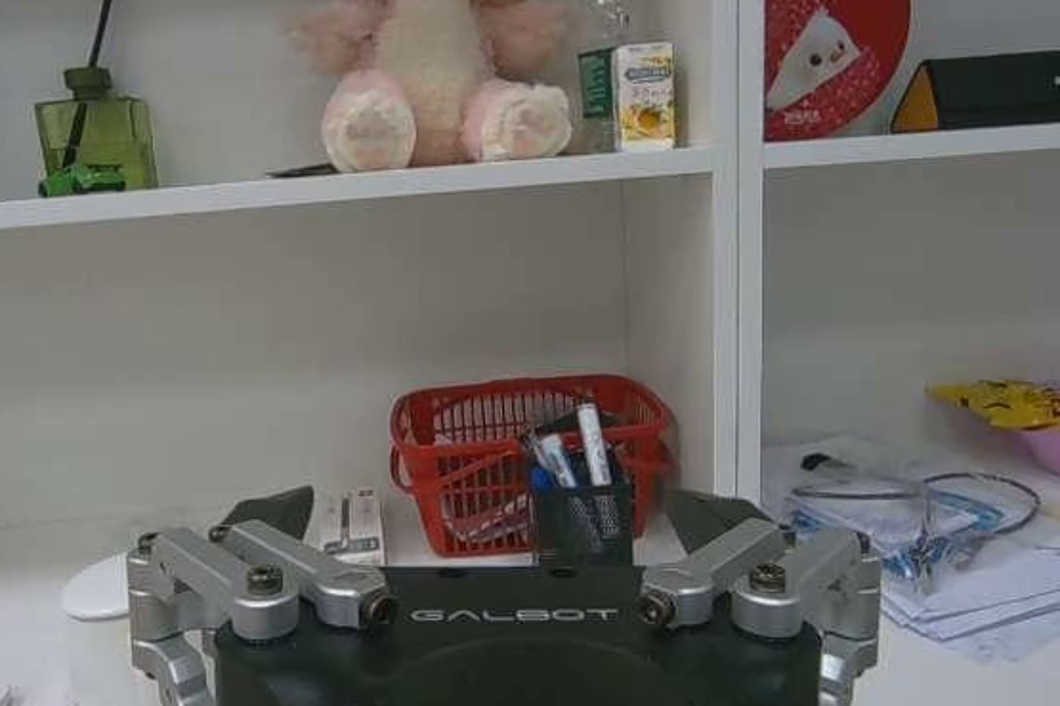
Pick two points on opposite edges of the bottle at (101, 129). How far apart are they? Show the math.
Real size ≈ 9.8 cm
Edge pixels: (40, 134), (149, 126)
Size in pixels = √((149 − 40)² + (134 − 126)²) = 109 px
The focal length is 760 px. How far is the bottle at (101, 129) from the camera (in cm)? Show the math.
Depth = focal length × real size / size in pixels = 760 × 9.8 / 109 = 68.3 cm
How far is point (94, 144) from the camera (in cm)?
69.9
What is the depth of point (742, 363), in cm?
57.1
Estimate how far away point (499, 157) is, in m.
0.574
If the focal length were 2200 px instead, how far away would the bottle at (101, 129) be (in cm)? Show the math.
Depth = focal length × real size / size in pixels = 2200 × 9.8 / 109 = 197.8 cm
